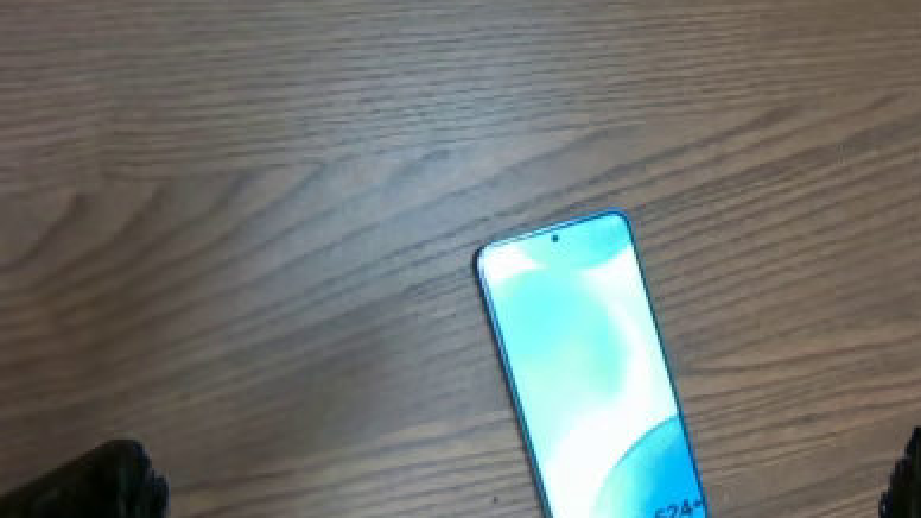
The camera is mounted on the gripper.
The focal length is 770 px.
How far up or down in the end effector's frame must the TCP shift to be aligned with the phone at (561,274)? down 10.8cm
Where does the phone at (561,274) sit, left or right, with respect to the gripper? right
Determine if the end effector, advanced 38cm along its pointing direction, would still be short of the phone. no
